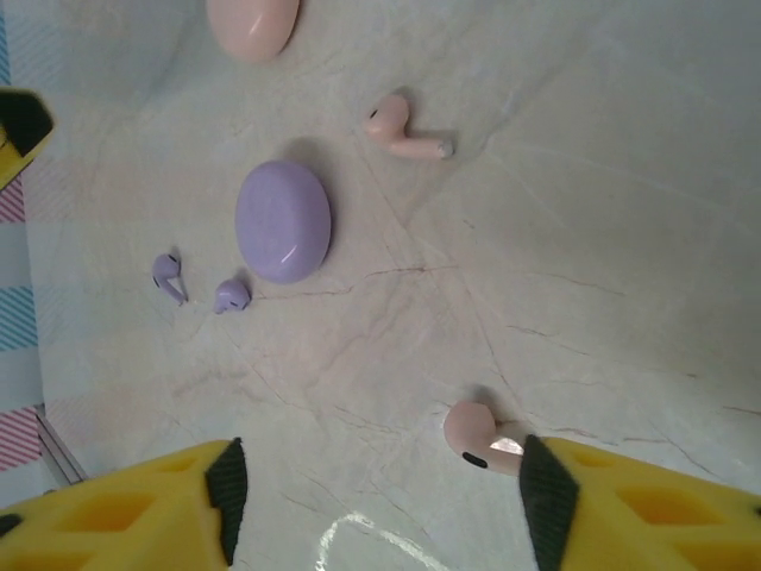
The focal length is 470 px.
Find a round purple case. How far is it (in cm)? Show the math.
Position in the image: (281, 211)
Opposite edges: (282, 161), (282, 282)
Size in the image = 282 − 161 = 121 px
Physical size ≈ 4.7 cm
Depth = focal length × physical size ÷ size in the image = 470 × 4.7 ÷ 121 = 18.3 cm
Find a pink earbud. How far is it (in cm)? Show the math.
Position in the image: (384, 125)
Opposite edges: (375, 107), (431, 159)
Size in the image = √((431 − 375)² + (159 − 107)²) = 76 px
Physical size ≈ 2.4 cm
Depth = focal length × physical size ÷ size in the image = 470 × 2.4 ÷ 76 = 14.8 cm
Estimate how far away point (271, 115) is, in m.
0.20
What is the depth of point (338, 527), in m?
0.20
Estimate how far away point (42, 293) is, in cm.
55.9
